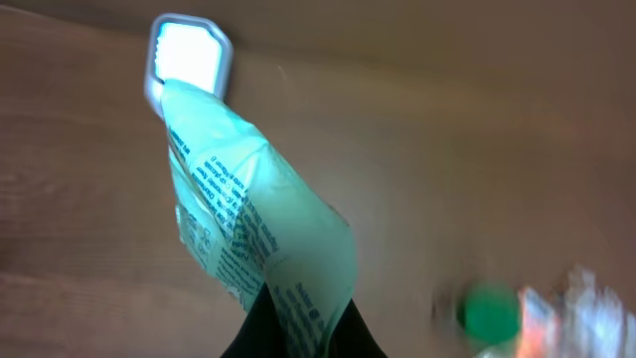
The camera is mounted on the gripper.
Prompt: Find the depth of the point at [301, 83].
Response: Somewhere near 49.8 centimetres.

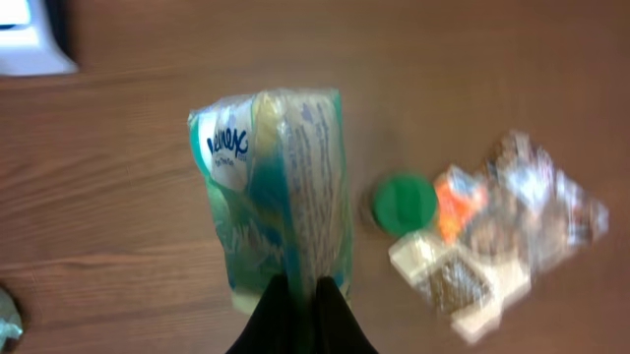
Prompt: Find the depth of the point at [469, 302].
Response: Somewhere near 37.5 centimetres.

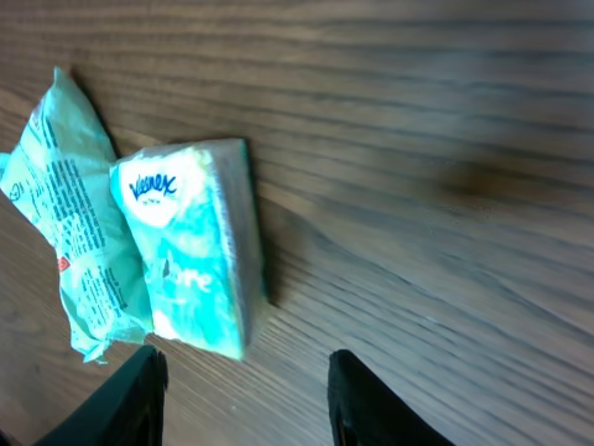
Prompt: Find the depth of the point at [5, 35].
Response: Somewhere near 18.5 centimetres.

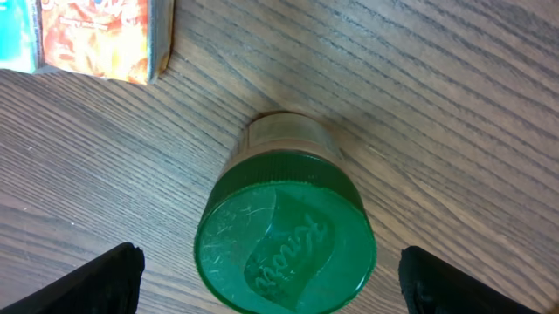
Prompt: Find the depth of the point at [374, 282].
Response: Somewhere near 21.5 centimetres.

